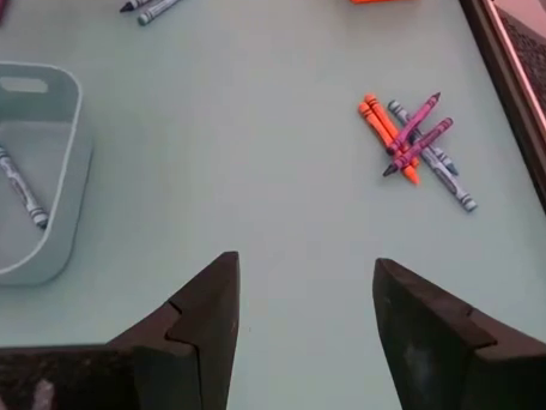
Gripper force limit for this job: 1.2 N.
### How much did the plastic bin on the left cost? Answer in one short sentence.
I can't tell the bin's price from a photo.

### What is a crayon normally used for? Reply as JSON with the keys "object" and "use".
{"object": "crayon", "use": "drawing and colouring"}

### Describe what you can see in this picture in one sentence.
My two dark gripper fingers are open above a pale tabletop with a pile of orange, purple and grey crayons on the right and a grey plastic bin holding a crayon on the left.

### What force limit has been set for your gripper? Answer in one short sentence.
My gripper's force limit is 1.2 N.

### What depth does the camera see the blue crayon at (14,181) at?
29.8 centimetres.

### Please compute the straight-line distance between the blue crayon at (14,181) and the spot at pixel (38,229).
4.5 centimetres.

